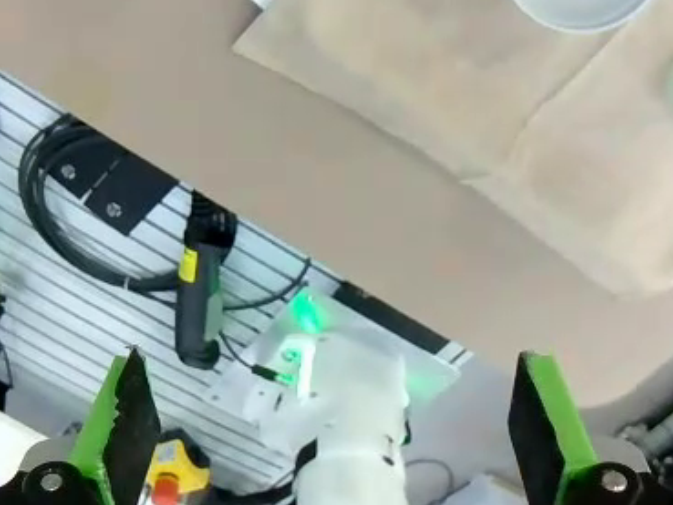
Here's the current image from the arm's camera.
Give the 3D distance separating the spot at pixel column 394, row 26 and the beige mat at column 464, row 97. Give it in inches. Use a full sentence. The beige mat at column 464, row 97 lies at a distance from the spot at pixel column 394, row 26 of about 2.8 in.
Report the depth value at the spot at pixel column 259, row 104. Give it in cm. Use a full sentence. Along the camera's viewing axis, the spot at pixel column 259, row 104 is 46.5 cm out.
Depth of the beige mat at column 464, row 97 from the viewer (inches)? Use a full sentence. The estimated depth of the beige mat at column 464, row 97 from the camera is 17.5 in.
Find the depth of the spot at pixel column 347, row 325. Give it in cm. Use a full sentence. The spot at pixel column 347, row 325 appears at a camera distance of 76.3 cm.
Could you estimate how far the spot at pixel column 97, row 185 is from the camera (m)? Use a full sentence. The range from the camera to the spot at pixel column 97, row 185 is 0.649 m.
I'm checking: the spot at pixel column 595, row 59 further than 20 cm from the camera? Yes
